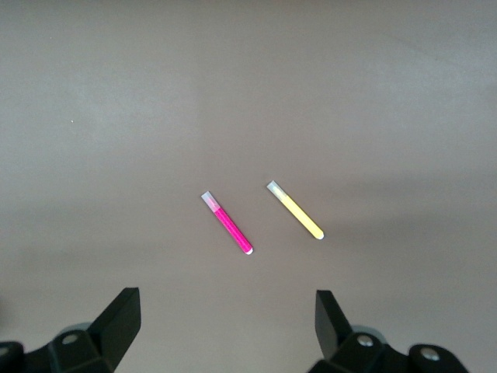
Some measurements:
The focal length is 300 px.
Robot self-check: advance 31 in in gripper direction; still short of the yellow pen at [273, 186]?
nope
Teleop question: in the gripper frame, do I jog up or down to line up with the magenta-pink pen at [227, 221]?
down
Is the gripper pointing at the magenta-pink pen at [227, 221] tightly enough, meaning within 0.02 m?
nope
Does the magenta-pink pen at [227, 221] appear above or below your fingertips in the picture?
above
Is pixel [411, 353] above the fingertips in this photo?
nope
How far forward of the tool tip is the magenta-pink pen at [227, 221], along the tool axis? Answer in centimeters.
35.3 cm
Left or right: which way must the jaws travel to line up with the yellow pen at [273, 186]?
right
